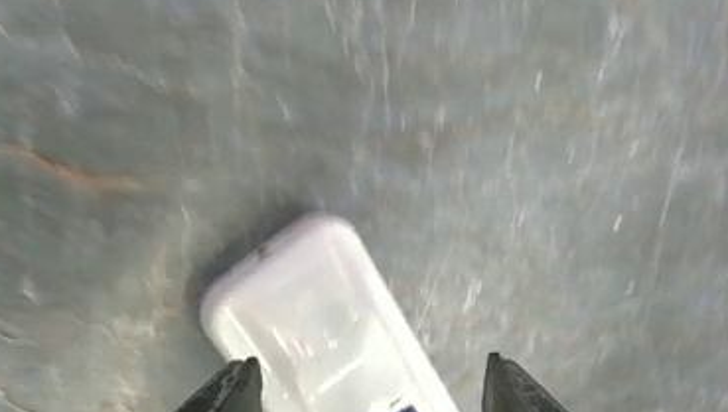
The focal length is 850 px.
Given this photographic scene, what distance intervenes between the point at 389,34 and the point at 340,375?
0.327 ft

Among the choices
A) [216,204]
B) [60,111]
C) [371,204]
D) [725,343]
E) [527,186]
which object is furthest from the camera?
[725,343]

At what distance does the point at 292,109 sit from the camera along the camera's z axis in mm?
241

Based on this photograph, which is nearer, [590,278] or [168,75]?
[168,75]

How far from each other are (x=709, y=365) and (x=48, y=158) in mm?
264

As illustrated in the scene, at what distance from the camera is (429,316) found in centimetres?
26.9

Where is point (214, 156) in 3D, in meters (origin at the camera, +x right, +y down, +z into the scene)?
(-0.040, -0.013, 0.231)

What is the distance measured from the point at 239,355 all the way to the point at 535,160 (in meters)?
0.121

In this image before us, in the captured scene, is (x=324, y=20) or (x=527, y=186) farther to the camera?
(x=527, y=186)

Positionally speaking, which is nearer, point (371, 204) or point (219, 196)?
point (219, 196)

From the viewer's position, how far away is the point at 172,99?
8.81 inches

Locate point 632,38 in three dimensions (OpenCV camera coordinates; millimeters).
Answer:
(94, -58, 300)

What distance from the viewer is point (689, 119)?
31.8 cm

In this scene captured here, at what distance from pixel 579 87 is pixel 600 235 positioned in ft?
0.174

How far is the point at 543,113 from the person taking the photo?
0.932 ft

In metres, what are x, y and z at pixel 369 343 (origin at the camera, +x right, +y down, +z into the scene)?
(0.002, 0.039, 0.238)

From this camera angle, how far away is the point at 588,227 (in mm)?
298

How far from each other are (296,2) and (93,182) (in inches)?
2.90

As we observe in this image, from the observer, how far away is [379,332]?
0.786 feet

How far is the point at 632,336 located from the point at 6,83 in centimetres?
22.9

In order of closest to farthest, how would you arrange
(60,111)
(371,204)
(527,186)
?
1. (60,111)
2. (371,204)
3. (527,186)

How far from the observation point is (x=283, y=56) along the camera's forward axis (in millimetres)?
238

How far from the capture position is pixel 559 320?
0.296m
